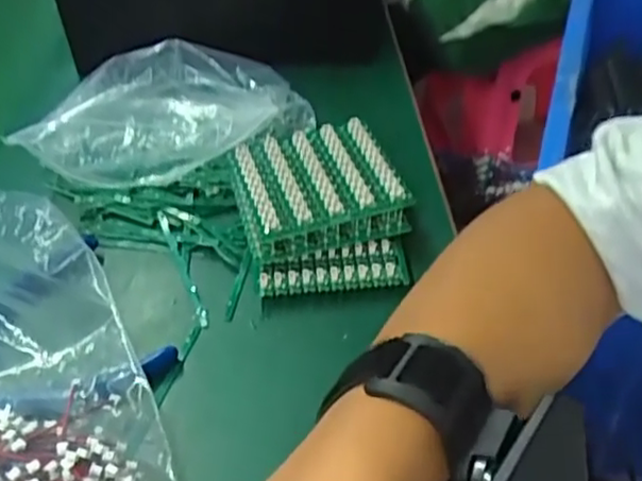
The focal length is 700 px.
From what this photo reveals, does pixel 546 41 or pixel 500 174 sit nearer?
pixel 500 174

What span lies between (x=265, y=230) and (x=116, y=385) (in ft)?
0.358

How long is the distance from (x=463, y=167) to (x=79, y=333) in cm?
70.2

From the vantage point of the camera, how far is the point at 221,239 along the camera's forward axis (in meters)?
0.410

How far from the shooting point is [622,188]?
0.300 metres

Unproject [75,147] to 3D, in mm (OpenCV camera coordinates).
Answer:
(-163, -62, 469)

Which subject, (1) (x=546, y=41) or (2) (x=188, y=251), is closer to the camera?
(2) (x=188, y=251)

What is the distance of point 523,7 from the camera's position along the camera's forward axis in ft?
3.763

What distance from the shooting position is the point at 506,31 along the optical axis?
1.190 metres

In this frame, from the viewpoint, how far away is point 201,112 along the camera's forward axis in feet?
1.539

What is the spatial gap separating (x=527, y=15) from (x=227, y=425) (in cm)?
105.6

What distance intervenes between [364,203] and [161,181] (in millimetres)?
136

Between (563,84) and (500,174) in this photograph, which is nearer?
(563,84)

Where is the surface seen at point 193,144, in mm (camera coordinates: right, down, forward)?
(-81, -61, 449)

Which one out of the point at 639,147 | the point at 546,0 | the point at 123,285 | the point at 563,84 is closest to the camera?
the point at 639,147

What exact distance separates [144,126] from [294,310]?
0.572ft

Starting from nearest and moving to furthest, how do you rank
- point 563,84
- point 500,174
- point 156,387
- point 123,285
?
point 156,387
point 123,285
point 563,84
point 500,174

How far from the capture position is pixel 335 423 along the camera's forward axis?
0.795ft

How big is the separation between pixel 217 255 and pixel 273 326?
6.0cm

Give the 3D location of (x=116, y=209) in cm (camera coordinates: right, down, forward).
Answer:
(-12.6, -1.9, 43.6)

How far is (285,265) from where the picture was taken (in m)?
0.382

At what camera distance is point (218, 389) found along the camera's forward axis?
353mm

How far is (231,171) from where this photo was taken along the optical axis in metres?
0.424
